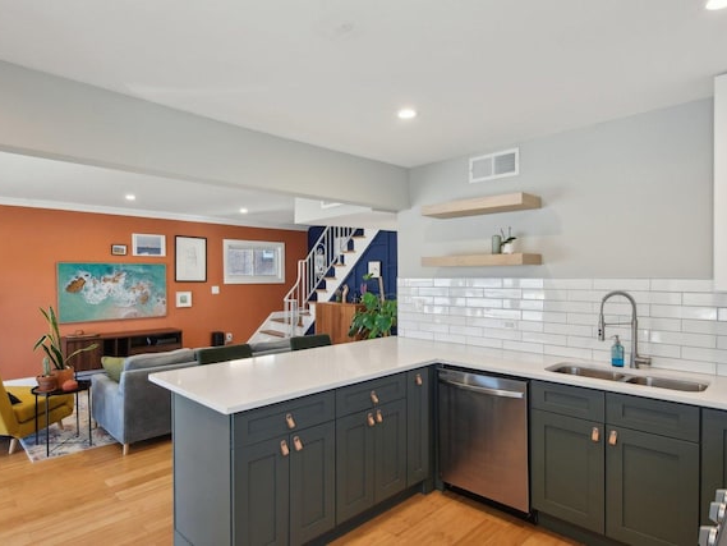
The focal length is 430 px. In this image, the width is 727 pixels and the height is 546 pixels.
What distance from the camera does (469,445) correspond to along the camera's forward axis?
289 cm

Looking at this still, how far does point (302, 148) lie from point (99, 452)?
315cm

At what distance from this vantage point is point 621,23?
68.7 inches

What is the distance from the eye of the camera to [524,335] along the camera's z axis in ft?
10.6

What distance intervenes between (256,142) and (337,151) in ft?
2.43

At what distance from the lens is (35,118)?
2.00 meters

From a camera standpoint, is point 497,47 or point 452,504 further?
point 452,504

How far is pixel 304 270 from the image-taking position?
27.5 feet

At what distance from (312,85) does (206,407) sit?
171cm

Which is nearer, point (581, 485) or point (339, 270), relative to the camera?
point (581, 485)

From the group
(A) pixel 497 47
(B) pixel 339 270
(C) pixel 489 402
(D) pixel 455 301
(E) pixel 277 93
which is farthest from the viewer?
(B) pixel 339 270

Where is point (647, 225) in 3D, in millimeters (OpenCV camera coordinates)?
(1751, -292, 2746)

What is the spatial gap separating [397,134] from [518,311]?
156 cm

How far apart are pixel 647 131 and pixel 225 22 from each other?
2.52 m

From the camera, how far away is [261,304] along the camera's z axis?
27.7ft

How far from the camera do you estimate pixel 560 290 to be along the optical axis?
3.08 meters

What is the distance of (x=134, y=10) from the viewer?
1579 millimetres

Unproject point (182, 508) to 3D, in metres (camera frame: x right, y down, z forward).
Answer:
(-0.98, 1.26, 2.31)

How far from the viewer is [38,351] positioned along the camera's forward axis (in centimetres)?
596

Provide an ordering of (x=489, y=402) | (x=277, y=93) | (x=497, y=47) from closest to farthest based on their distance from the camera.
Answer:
1. (x=497, y=47)
2. (x=277, y=93)
3. (x=489, y=402)

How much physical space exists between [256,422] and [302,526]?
0.65m

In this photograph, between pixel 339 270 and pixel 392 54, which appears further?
pixel 339 270

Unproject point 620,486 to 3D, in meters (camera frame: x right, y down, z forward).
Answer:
(1.34, 1.12, 2.32)
